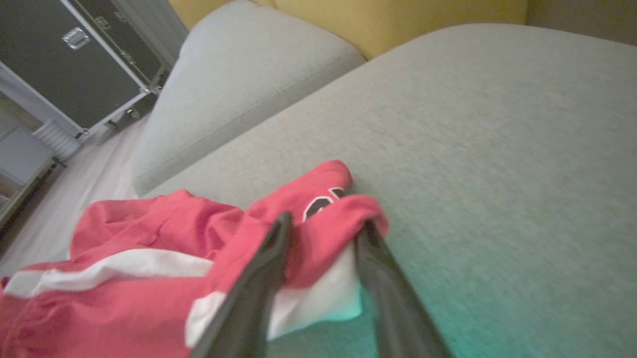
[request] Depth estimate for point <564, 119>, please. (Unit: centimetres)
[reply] The depth is 15.0 centimetres.
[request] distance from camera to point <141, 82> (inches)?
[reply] 79.1 inches, roughly.
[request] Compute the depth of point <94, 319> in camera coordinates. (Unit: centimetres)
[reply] About 12.5 centimetres from the camera.
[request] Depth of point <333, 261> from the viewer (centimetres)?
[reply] Looks like 9.7 centimetres.
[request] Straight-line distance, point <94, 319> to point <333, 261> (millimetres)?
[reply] Around 133 millimetres.
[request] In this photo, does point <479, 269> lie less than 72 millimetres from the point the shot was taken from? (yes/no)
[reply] No.
